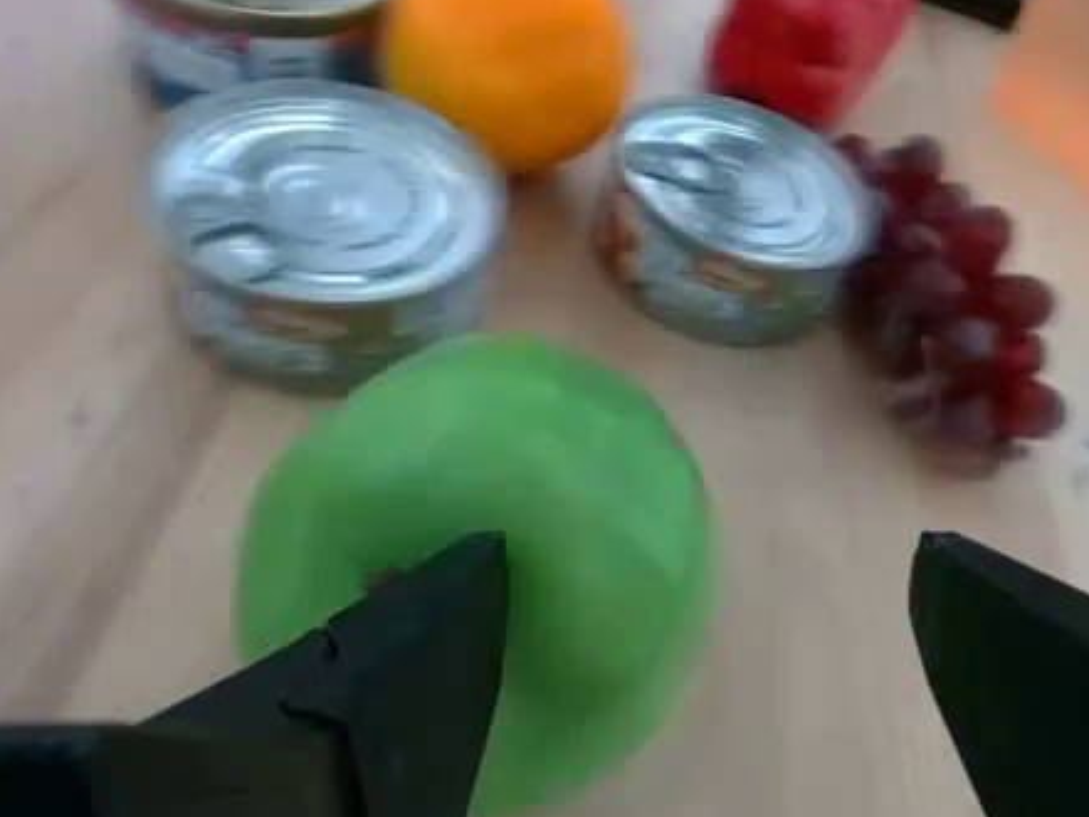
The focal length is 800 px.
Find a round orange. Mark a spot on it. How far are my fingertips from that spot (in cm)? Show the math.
Where the fingertips would meet: pixel (706, 559), depth ~ 10.9 cm
Round orange: pixel (507, 45), depth ~ 22.5 cm
Forward = object depth - fingertip depth = 22.5 - 10.9 = 11.6 cm
Right of the fingertips ~ -4.5 cm
Down from the fingertips ~ -12.5 cm
Total distance = sqrt(forward**2 + right**2 + down**2) = sqrt(11.6**2 + (-4.5)**2 + (-12.5)**2) = 17.6 cm
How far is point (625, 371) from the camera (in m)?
0.233
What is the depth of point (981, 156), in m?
0.381
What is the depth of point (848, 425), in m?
0.245
